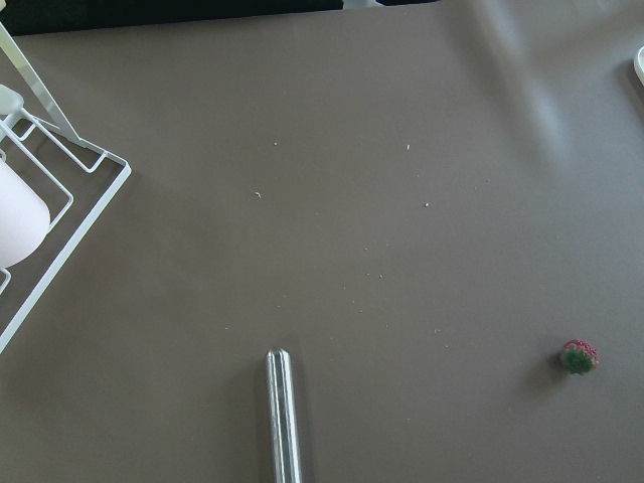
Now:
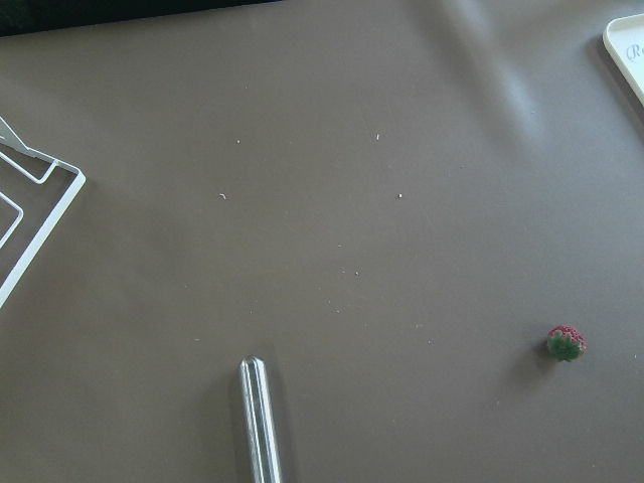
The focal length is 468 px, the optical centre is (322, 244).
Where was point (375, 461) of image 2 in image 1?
[389, 455]
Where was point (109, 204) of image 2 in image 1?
[152, 196]
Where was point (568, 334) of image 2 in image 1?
[582, 348]
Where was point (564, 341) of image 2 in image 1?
[577, 354]
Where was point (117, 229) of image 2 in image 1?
[158, 220]
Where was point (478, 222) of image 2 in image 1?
[500, 235]
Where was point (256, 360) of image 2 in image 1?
[281, 352]
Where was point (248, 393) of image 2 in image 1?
[272, 383]
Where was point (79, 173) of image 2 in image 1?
[126, 165]
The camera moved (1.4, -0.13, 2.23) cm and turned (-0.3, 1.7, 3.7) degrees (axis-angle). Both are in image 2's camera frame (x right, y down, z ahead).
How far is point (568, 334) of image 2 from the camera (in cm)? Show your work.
In image 1: (582, 348)
Lens distortion: small
With the camera's turn undone = (582, 348) rotated by (0.3, -1.7, -3.7) degrees = (570, 328)
Shift in y = 328 − 334 = -6 px, too small to triangulate
Estimated depth ≈ 41.9 cm
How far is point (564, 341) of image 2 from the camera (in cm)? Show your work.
In image 1: (577, 354)
Lens distortion: small
With the camera's turn undone = (577, 354) rotated by (0.3, -1.7, -3.7) degrees = (565, 334)
Shift in y = 334 − 341 = -7 px, too small to triangulate
Estimated depth ≈ 41.9 cm
